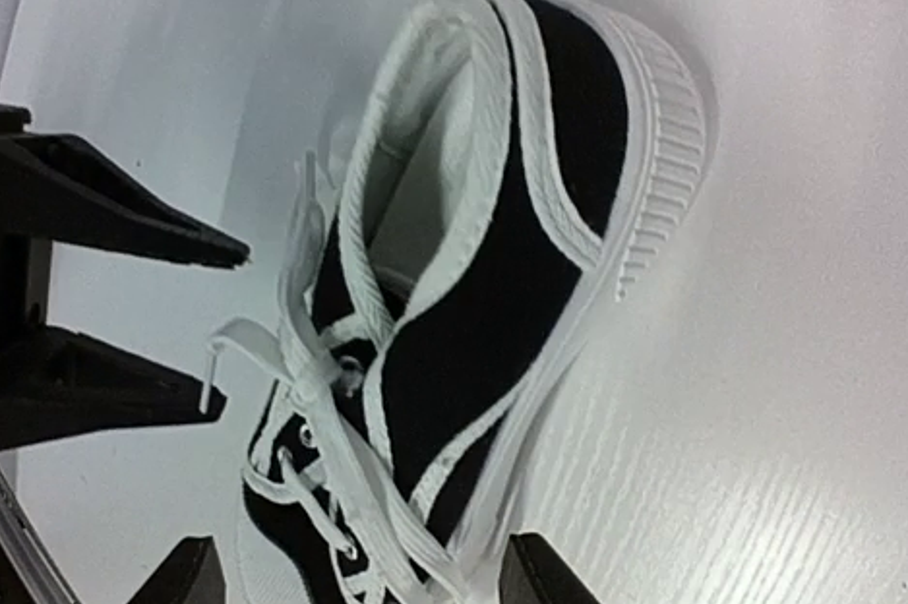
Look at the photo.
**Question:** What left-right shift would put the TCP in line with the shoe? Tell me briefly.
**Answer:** From here, 3.6 centimetres right.

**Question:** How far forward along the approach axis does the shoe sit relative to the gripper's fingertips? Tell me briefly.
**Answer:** 7.1 centimetres more.

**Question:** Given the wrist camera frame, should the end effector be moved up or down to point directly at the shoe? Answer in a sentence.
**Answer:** I'd say up.

